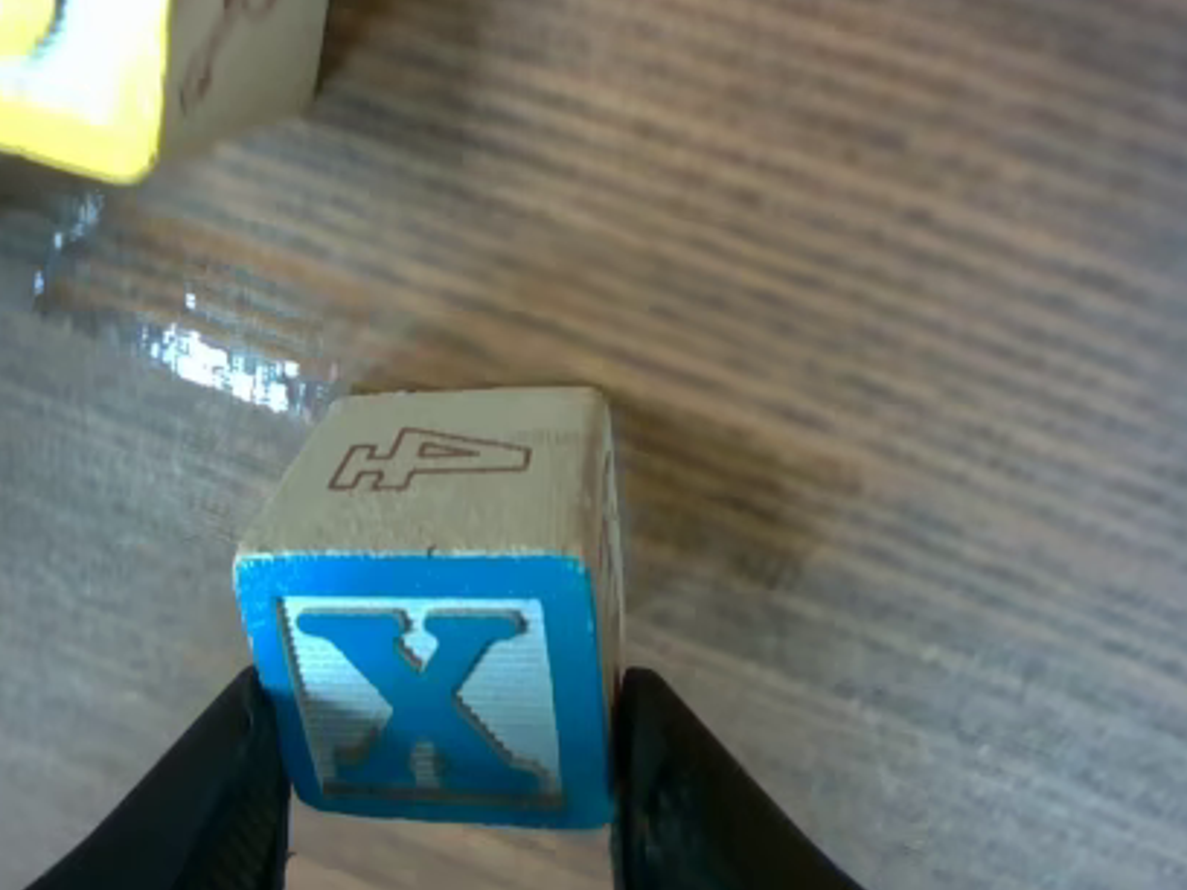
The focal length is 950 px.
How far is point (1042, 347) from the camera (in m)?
0.085
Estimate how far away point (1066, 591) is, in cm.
9.5
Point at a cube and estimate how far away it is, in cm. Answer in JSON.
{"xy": [426, 556], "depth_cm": 7.5}
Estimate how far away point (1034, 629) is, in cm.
9.7
